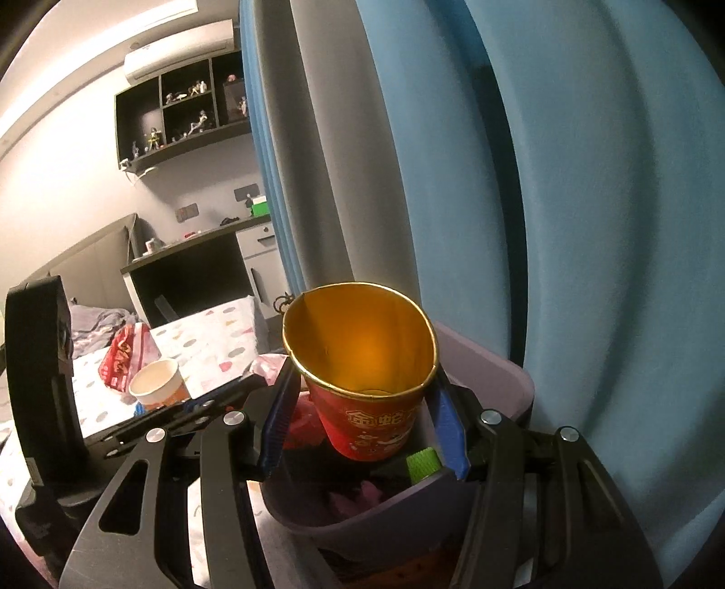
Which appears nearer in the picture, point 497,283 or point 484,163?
point 484,163

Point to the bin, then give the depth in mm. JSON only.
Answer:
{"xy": [499, 381], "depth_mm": 233}

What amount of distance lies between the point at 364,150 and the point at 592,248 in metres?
0.276

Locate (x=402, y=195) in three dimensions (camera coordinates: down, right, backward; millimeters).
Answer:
(-118, 47, -318)

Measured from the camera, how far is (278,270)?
142.1 cm

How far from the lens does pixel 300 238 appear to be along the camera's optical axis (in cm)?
45.0

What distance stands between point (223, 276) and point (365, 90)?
1.417 meters

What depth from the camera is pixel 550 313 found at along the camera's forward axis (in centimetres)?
14.9

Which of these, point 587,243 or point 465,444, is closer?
point 465,444

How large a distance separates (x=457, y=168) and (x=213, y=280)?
1561 millimetres

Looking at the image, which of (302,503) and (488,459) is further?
(302,503)

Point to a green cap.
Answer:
(424, 462)

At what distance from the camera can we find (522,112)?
115 millimetres

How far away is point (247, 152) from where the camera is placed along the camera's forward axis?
64.68 inches

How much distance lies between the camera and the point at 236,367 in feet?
1.221

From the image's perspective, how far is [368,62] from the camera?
25.0 centimetres

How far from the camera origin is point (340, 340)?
0.483 feet

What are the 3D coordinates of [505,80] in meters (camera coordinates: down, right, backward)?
(-0.129, 0.086, -0.114)

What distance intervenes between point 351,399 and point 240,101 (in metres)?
1.960
